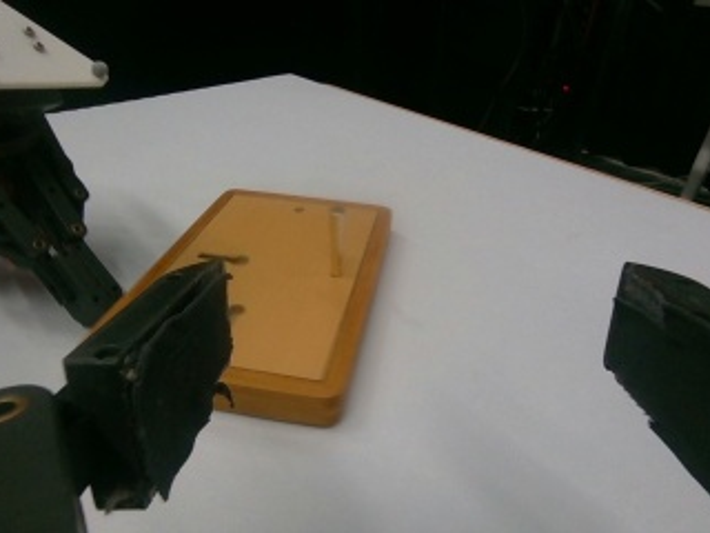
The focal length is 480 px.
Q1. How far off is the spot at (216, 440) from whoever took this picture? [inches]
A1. 8 in, roughly.

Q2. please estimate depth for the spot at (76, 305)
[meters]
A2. The camera is 0.24 m from the spot at (76, 305).

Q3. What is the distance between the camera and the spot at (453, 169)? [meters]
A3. The depth is 0.45 m.

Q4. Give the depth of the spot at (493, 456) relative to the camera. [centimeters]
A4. Around 20 cm.

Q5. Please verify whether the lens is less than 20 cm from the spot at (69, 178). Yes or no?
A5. No

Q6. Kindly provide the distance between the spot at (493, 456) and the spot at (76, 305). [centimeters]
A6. Estimated: 21 cm.

